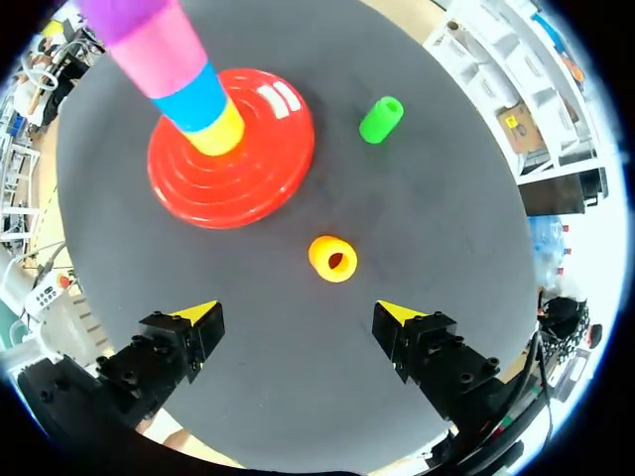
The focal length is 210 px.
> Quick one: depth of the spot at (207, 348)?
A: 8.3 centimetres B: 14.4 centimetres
A
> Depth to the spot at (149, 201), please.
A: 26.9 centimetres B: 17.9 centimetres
B
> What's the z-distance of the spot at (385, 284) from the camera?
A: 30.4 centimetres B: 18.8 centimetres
B
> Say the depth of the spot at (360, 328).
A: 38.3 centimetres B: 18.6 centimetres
B
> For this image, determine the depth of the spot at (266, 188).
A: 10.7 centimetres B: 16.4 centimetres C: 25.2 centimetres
B
